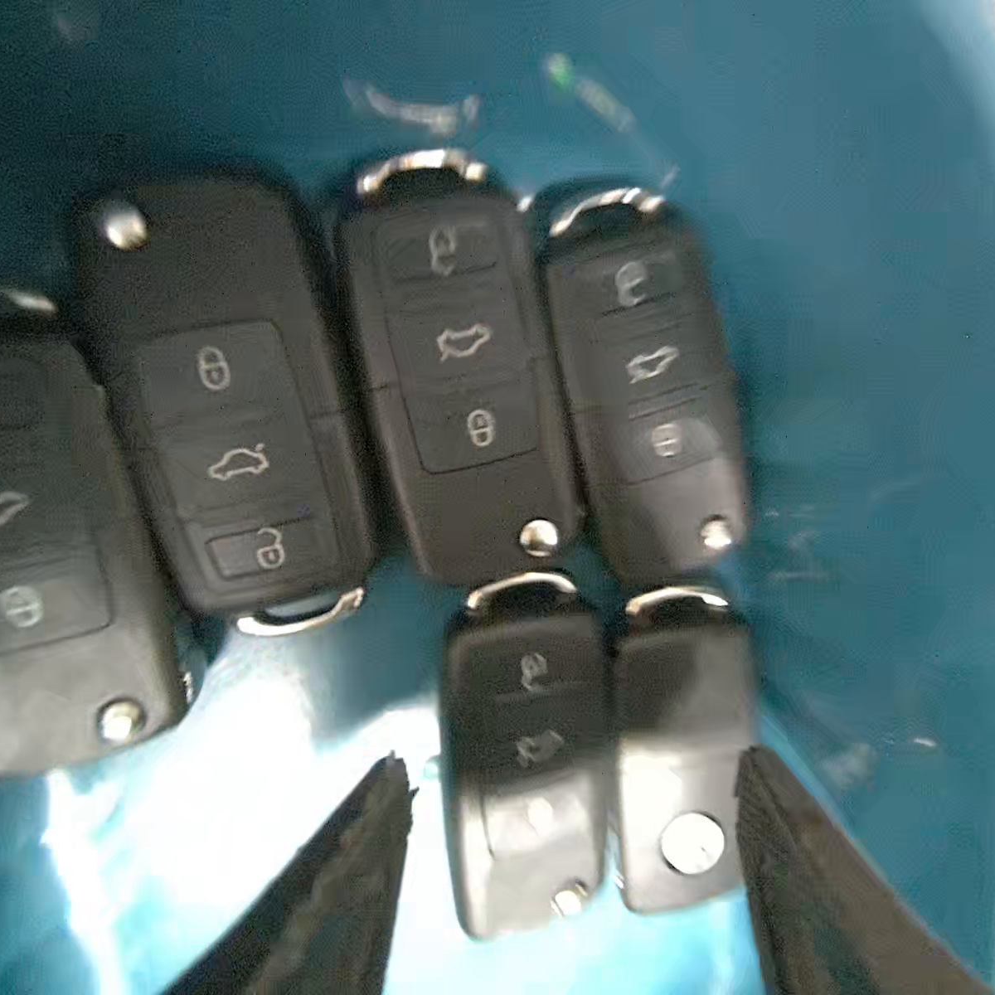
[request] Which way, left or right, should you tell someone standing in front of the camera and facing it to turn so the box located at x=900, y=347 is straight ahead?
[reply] left
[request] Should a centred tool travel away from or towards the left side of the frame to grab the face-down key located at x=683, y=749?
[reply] away from
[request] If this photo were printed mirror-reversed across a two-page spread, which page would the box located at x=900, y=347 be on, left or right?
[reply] left
